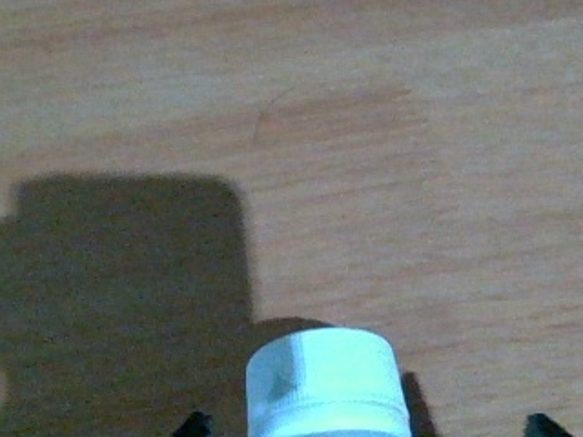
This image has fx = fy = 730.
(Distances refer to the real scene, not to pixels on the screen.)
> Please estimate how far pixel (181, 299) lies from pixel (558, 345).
7.4 cm
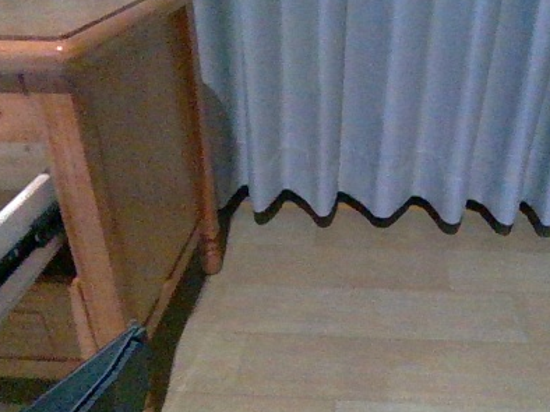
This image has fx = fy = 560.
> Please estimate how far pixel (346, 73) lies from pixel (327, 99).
6.1 cm
